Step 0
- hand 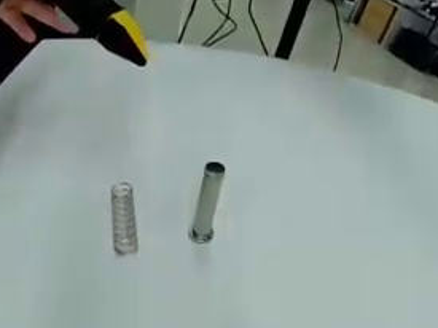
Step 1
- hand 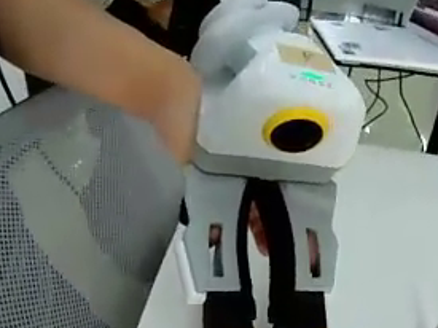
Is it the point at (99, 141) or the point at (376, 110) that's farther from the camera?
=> the point at (376, 110)
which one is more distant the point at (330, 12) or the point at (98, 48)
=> the point at (330, 12)
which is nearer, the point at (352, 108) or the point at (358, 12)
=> the point at (352, 108)
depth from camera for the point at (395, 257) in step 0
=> 23.4 centimetres
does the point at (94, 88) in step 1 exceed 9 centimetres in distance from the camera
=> yes
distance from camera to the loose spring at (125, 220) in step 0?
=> 21.3 centimetres
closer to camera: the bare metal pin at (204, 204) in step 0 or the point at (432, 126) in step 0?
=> the bare metal pin at (204, 204) in step 0
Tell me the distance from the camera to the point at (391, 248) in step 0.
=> 24.0 centimetres
